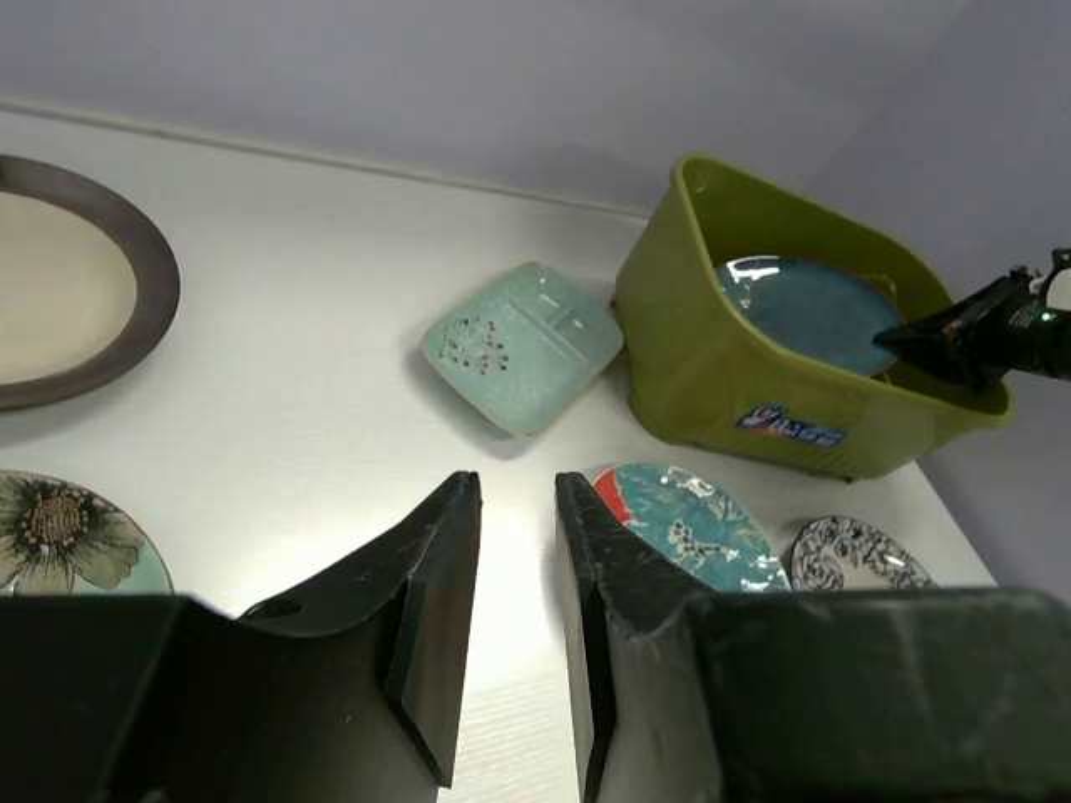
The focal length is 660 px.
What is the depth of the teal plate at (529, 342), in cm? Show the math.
True span ≈ 13.2 cm
Opposite edges: (475, 296), (576, 394)
Span in pixels = sqrt((576 - 475)^2 + (394 - 296)^2) = 141 px
Distance from the camera = focal length * true span / span in pixels = 660 * 13.2 / 141 = 61.8 cm
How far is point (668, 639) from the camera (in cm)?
4.2
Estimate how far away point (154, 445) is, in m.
0.419
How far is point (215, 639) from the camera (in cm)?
4.0
